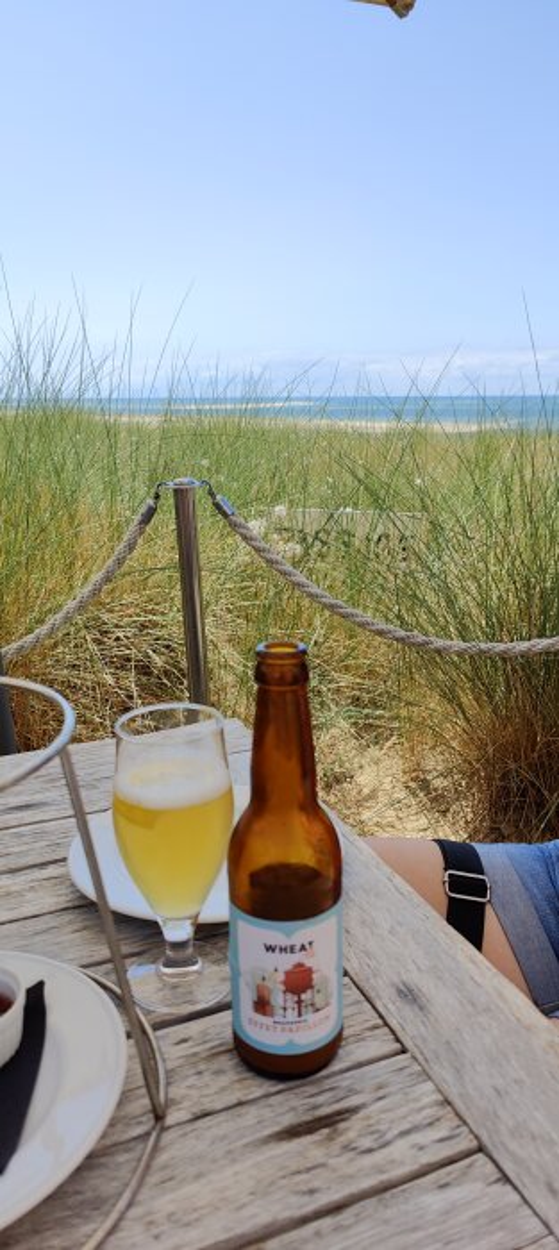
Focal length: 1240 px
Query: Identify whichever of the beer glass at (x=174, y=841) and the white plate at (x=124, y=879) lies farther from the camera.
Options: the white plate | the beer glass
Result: the white plate
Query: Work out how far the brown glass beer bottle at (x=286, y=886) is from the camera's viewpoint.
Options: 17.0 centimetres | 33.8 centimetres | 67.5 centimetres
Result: 67.5 centimetres
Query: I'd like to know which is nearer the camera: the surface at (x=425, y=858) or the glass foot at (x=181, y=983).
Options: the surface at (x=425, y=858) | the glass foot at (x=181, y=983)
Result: the glass foot at (x=181, y=983)
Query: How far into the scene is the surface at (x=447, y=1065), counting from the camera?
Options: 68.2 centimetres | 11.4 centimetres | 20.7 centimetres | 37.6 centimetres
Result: 68.2 centimetres
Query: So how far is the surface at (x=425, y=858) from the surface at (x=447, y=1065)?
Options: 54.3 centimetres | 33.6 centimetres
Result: 54.3 centimetres
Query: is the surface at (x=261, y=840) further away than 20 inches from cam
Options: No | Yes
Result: Yes
